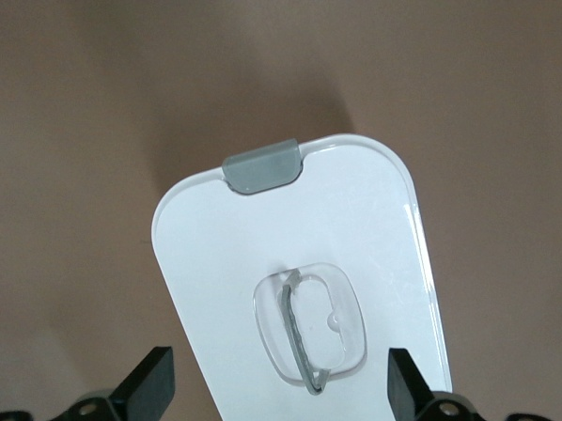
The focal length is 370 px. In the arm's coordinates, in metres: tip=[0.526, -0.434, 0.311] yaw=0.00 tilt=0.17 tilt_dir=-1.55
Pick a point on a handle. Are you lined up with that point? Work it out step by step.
Handle: pixel (293, 331)
Spot straight below the gripper: (291, 252)
Error right in the image ≈ 0.000 m
Error up in the image ≈ -0.070 m
Image right, in the arm's axes = (cos(yaw), sin(yaw)) = (cos(0.00), sin(0.00)) = (1.000, 0.000)
Image up, in the arm's axes = (-sin(yaw), cos(yaw)) = (0.000, 1.000)
Move = error right × image right + error up × image up = 0.000 × (1.000, 0.000) + (-0.070) × (0.000, 1.000) = (0.000, -0.070) m
Target = tip + move = (0.526, -0.434) + (0.000, -0.070) = (0.526, -0.504) m
Length of the move = √(0.000² + (-0.070)²) = 0.070 m
Lined up (within 0.02 m)? 0.070 ≥ 0.02, so no
